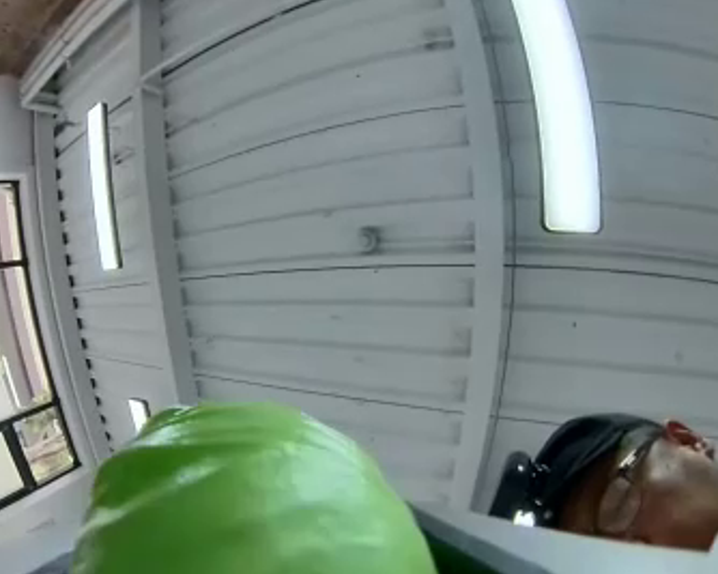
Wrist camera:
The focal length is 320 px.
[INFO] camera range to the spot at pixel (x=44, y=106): 7.5 ft
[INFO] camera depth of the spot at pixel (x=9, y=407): 6.6 ft
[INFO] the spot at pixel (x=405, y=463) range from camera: 5.7 ft
